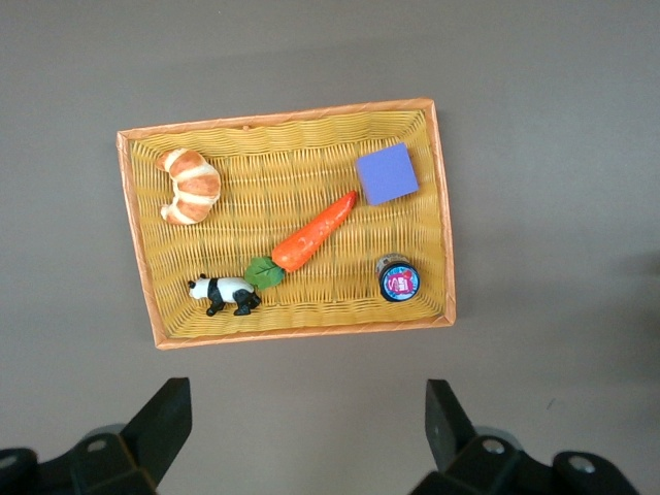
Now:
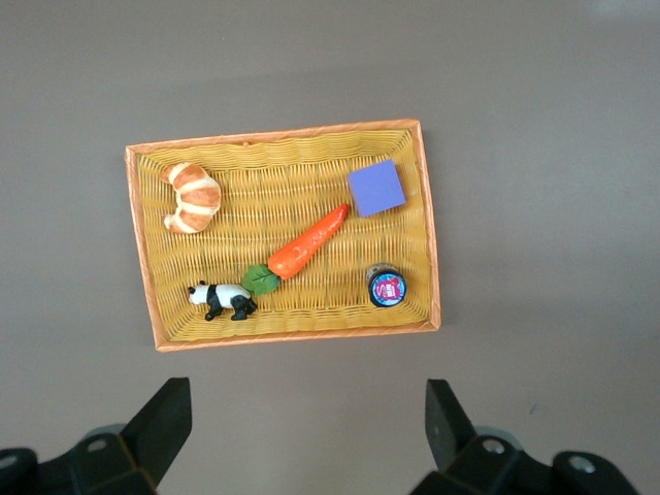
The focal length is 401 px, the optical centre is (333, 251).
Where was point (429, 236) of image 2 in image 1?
[444, 225]
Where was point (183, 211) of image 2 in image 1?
[180, 201]
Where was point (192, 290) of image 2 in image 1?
[192, 284]
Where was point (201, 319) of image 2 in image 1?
[202, 314]
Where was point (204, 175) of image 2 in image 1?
[202, 162]
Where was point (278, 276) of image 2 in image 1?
[283, 269]
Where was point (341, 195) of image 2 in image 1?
[349, 182]
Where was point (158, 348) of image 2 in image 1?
[158, 345]
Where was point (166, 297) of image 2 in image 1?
[165, 292]
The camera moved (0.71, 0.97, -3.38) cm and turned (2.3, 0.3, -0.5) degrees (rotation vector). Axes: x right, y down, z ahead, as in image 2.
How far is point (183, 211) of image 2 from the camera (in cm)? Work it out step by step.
In image 1: (180, 201)
Lens distortion: small
With the camera's turn undone = (180, 201) rotated by (-2.3, -0.3, 0.5) degrees = (179, 216)
Shift in y = 216 - 211 = 5 px, too small to triangulate
Depth by eye ~ 54.9 cm
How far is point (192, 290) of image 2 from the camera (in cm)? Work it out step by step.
In image 1: (192, 284)
Lens distortion: small
With the camera's turn undone = (192, 284) rotated by (-2.3, -0.3, 0.5) degrees = (189, 299)
Shift in y = 299 - 290 = 9 px, too small to triangulate
Depth by eye ~ 58.2 cm
